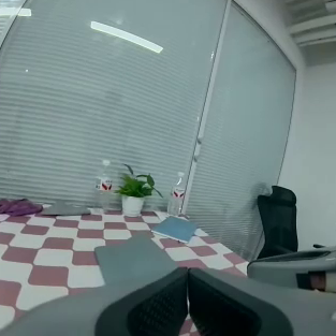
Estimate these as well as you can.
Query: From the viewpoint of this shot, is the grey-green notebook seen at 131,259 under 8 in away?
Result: No
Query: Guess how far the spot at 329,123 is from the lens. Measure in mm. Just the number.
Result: 1120
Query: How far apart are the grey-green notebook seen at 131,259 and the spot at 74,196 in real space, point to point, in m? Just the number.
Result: 0.489
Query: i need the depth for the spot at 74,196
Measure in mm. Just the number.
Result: 707
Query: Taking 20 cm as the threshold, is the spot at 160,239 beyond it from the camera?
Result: Yes
